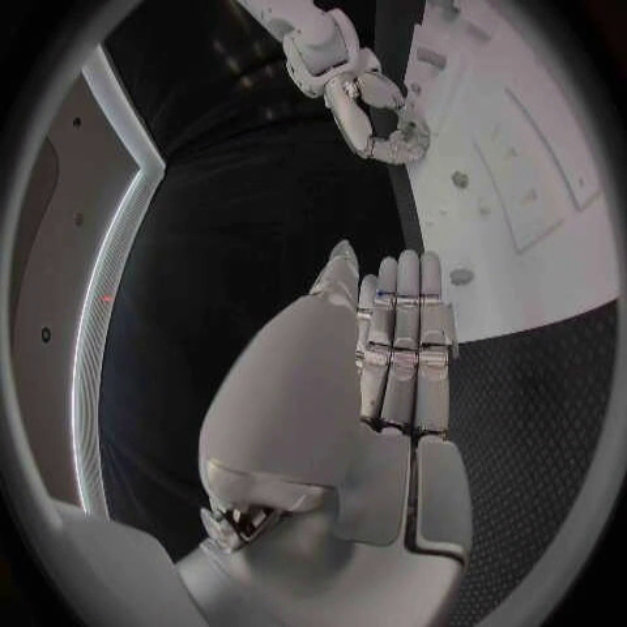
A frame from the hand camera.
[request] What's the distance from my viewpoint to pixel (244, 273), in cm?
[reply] 70.5 centimetres
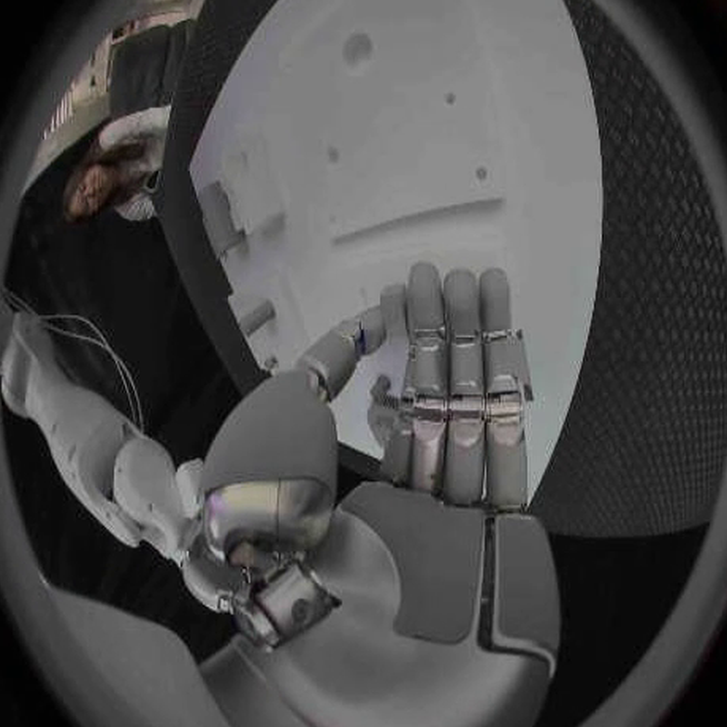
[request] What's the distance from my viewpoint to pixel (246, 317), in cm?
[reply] 19.1 centimetres
